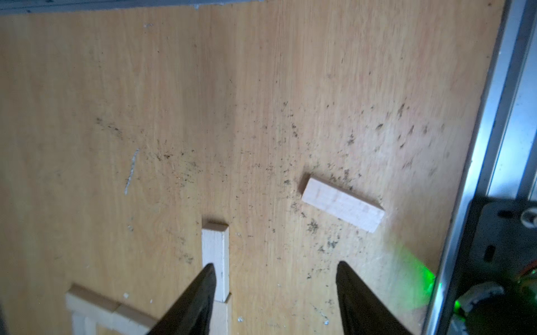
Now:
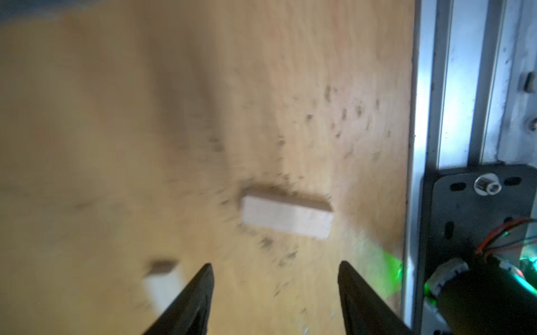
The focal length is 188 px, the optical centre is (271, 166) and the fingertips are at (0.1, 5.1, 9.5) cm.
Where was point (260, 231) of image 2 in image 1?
[310, 215]
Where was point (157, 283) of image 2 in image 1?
[206, 239]
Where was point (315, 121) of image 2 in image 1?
[384, 130]
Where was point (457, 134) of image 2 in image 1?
[511, 168]
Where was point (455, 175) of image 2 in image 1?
[504, 203]
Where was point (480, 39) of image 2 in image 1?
out of view
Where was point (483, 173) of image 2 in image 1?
[531, 207]
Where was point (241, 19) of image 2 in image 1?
[344, 37]
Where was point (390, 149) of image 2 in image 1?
[446, 168]
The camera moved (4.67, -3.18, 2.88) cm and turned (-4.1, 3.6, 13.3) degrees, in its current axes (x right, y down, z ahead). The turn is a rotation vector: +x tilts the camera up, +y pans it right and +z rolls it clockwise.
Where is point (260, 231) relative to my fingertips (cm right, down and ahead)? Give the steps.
Same point in image 1: (310, 215)
Lens distortion: small
Without the rotation = (310, 215) rotated by (4.1, -3.6, -13.3) degrees = (306, 192)
Parallax in x = 306 - 260 = 46 px
Pixels from centre = 306 - 271 = 35 px
Depth = (focal length * move right - pixels from centre * move ahead) / parallax = (188 * 4.67 - 35 * 2.88) / 46 = (877.96 - 100.8) / 46 = 777.16 / 46 = 16.9 cm
Right of the camera ~ -0.9 cm
Down from the camera ~ 5.5 cm
From the fingertips = (right, down, depth) - fingertips = (-0.9, 5.5, 16.9) - (0.1, 5.1, 9.5) = (-1.0, 0.4, 7.4) cm
Between the fingers? no
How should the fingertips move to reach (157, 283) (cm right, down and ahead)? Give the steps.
Same point in image 1: (206, 239)
Lens distortion: small
Without the rotation = (206, 239) rotated by (4.1, -3.6, -13.3) degrees = (212, 239)
Parallax in x = 212 - 157 = 55 px
Pixels from centre = 212 - 271 = -59 px
Depth = (focal length * move right - pixels from centre * move ahead) / parallax = (188 * 4.67 - (-59) * 2.88) / 55 = (877.96 - (-169.92)) / 55 = 1047.88 / 55 = 19.1 cm
Right of the camera ~ -11.6 cm
Down from the camera ~ 11.2 cm
From the fingertips = (right, down, depth) - fingertips = (-11.6, 11.2, 19.1) - (0.1, 5.1, 9.5) = (-11.7, 6.1, 9.6) cm
Between the fingers? no
